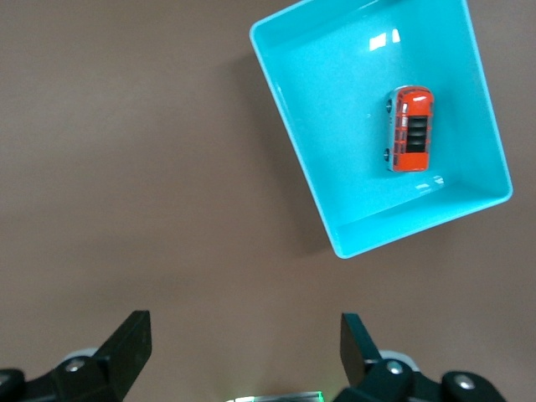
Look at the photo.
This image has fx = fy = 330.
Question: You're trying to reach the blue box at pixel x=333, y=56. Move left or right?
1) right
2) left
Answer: 1) right

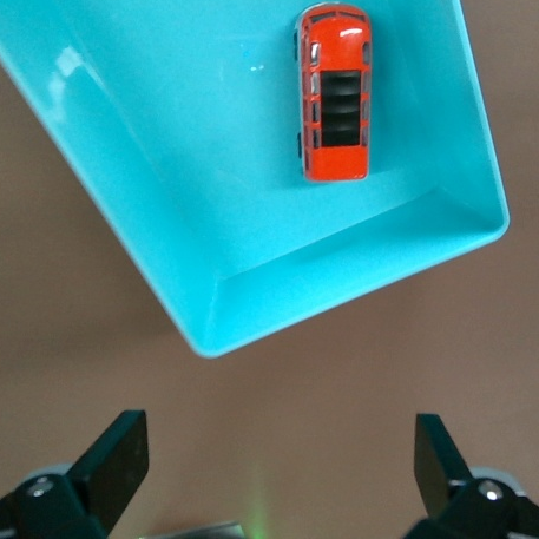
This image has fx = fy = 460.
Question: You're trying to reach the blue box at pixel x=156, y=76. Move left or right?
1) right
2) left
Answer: 2) left

